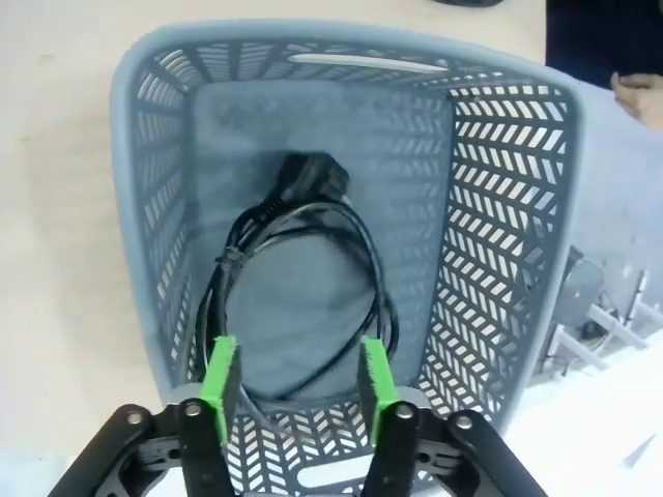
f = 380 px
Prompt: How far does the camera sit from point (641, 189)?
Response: 164.0 centimeters

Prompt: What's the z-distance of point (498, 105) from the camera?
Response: 22.0 centimeters

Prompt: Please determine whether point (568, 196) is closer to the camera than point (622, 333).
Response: Yes

